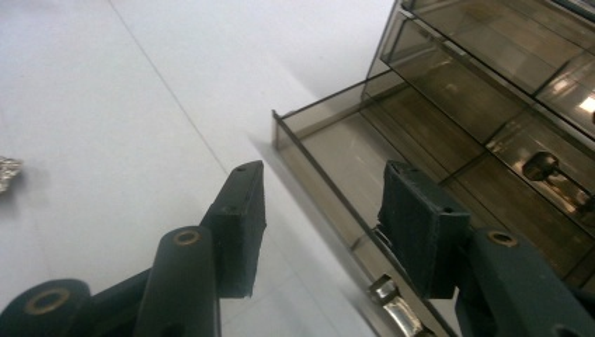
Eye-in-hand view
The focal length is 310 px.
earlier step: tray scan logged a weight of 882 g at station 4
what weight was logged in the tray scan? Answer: 882 g
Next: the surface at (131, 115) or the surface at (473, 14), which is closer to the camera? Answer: surface at (473, 14)
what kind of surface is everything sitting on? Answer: a white tabletop with thin lines
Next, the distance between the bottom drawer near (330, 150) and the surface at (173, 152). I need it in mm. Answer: 94
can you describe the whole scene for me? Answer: a dark two-fingered gripper is reaching over a white surface, with one finger on either side of the edge of a clear, smoky-looking open drawer. the drawer belongs to a see-through organizer with compartments on the right, and there's a small dark object inside it. a bit of something shiny and silver shows at the left edge.
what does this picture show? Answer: a black gripper with its open fingers around the side of a transparent pulled-out drawer on a white surface.
